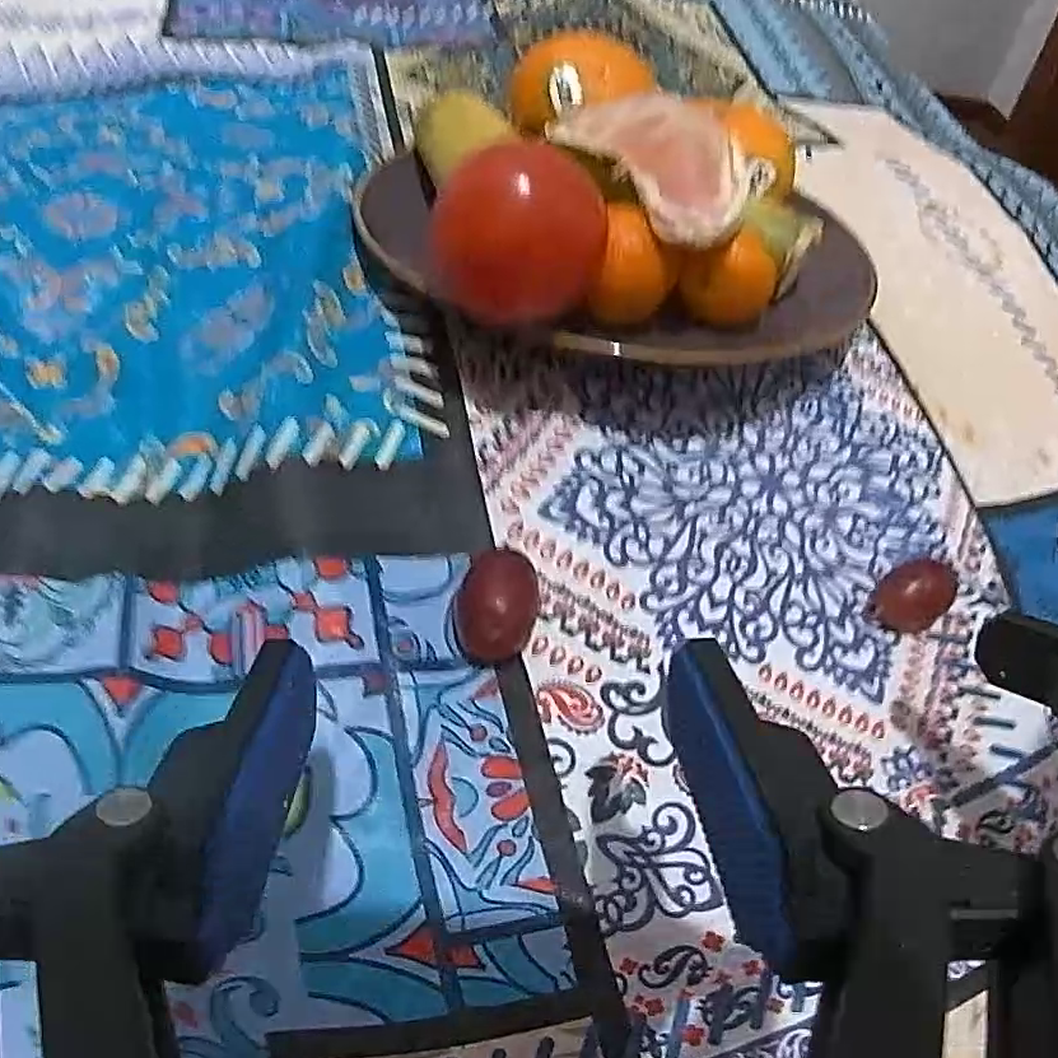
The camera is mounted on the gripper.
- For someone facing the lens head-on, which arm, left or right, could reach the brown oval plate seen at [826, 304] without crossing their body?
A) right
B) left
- B
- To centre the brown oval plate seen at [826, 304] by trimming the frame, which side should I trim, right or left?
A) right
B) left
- B
